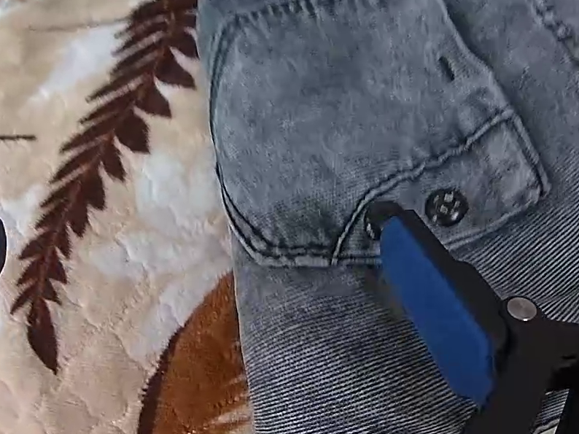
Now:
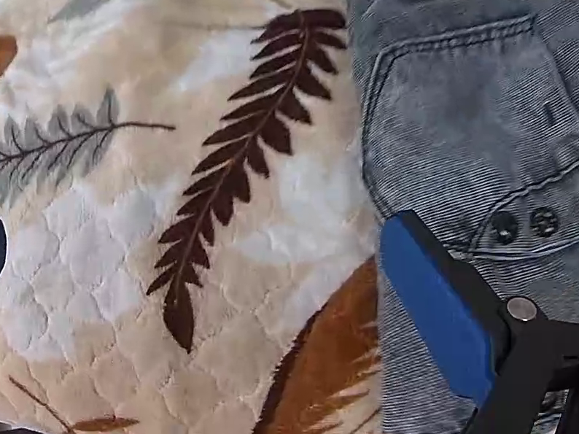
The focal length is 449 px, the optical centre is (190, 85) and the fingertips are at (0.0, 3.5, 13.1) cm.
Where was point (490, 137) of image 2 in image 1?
[368, 109]
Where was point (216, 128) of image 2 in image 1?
[74, 133]
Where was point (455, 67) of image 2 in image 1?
[318, 29]
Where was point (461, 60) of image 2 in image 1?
[327, 20]
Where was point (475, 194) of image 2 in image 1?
[337, 182]
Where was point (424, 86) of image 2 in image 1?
[274, 56]
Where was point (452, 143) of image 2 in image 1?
[308, 121]
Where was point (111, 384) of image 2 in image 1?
out of view
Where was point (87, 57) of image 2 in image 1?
out of view
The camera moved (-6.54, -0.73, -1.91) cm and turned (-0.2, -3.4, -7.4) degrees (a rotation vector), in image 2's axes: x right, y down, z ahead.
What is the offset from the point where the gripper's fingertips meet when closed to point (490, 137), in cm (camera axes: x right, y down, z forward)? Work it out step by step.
In image 1: (368, 109)
Lens distortion: too large to triangulate
Depth: about 16.9 cm
Right of the camera: about 13.6 cm
Down from the camera: about 2.3 cm
From the fingertips = (right, down, depth) - fingertips = (13.6, 2.3, 16.9) - (0.0, 3.5, 13.1) = (13.6, -1.2, 3.8) cm
Between the fingers? no
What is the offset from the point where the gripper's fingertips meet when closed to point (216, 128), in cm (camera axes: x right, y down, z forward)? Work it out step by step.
In image 1: (74, 133)
Lens distortion: small
With the camera's turn undone = (74, 133) rotated by (0.2, 3.4, 7.4) degrees = (97, 117)
Parallax in x = 97 - 216 = -119 px
Pixels from centre = 97 - 190 = -93 px
Depth = (focal length * move right - pixels from centre * move ahead) / parallax = (449 * (-6.54) - (-93) * (-1.91)) / (-119) = (-2936.46 - 177.63) / (-119) = -3114.09 / (-119) = 26.2 cm
Right of the camera = (x - centre x) * depth / focal length = (216 - 190) * 26.2 / 449 = 1.5 cm
Down from the camera = (y - centre y) * depth / focal length = (128 - 85) * 26.2 / 449 = 2.5 cm
From the fingertips = (right, down, depth) - fingertips = (1.5, 2.5, 26.2) - (0.0, 3.5, 13.1) = (1.5, -1.0, 13.1) cm
Between the fingers? no
